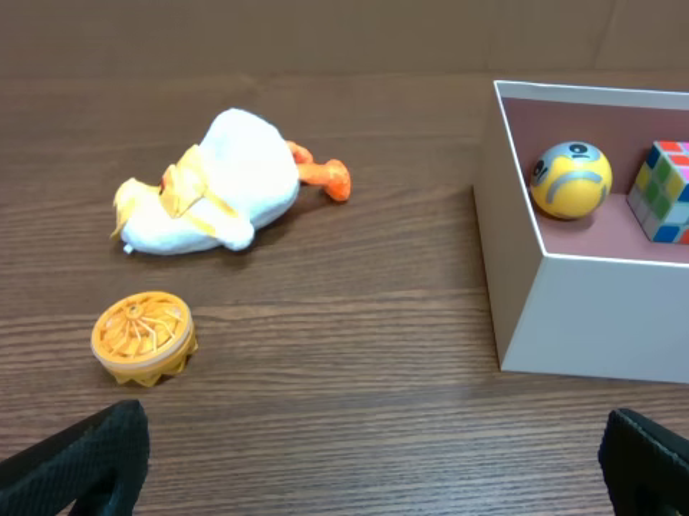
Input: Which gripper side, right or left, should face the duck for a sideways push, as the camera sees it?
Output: left
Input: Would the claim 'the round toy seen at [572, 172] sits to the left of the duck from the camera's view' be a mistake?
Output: yes
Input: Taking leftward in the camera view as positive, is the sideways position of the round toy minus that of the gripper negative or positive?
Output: negative
